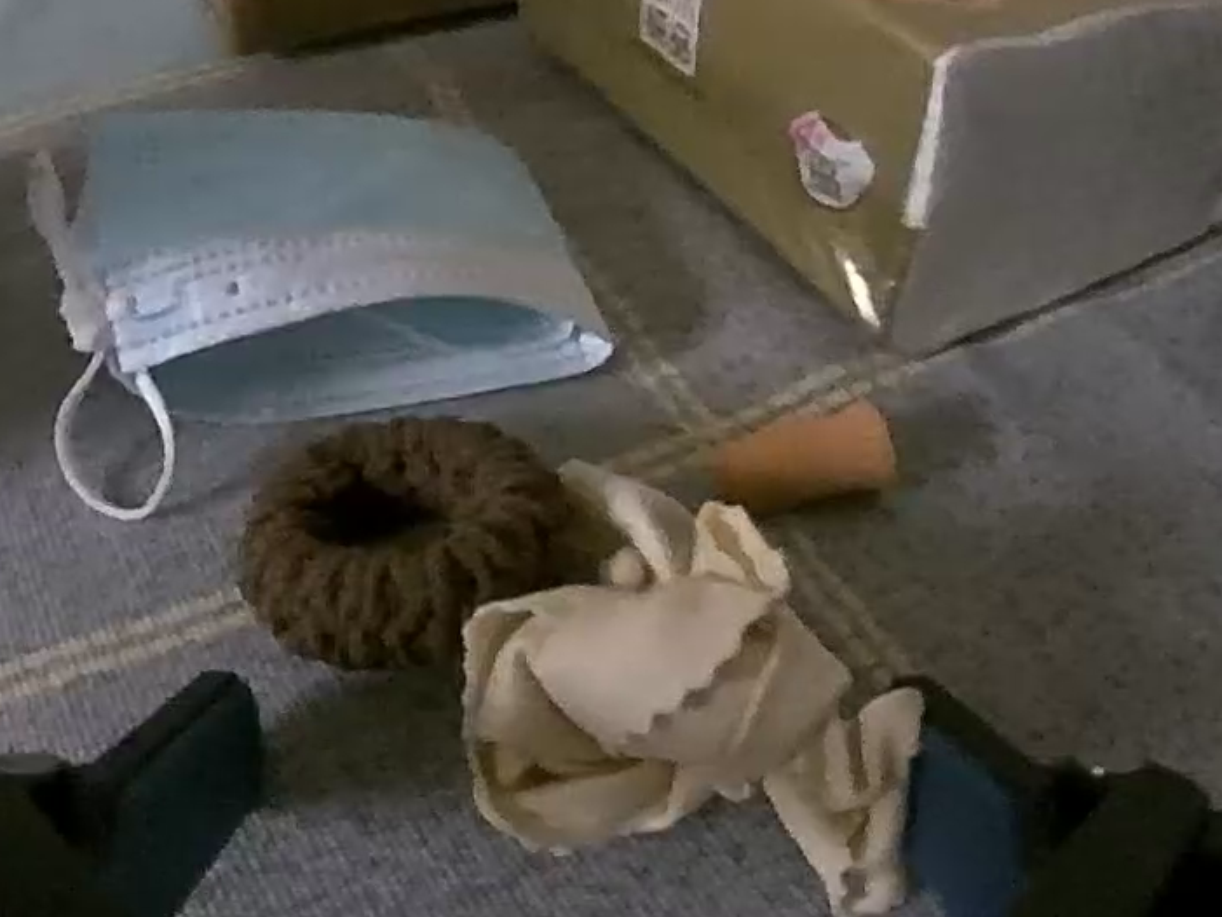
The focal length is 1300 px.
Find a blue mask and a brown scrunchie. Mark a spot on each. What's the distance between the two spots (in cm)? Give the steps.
Blue mask: pixel (298, 269), depth ≈ 18.7 cm
Brown scrunchie: pixel (414, 506), depth ≈ 17.2 cm
Difference across the image ≈ 3.8 cm
Depth difference = 18.7 − 17.2 = 1.5 cm
Distance = √(difference across the image² + depth difference²) = √(3.8² + 1.5²) = 4.1 cm
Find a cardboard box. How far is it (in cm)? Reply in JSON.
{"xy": [966, 81], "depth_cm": 17.7}
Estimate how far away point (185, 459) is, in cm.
19.7
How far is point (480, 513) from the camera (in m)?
0.160
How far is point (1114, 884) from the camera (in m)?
0.073
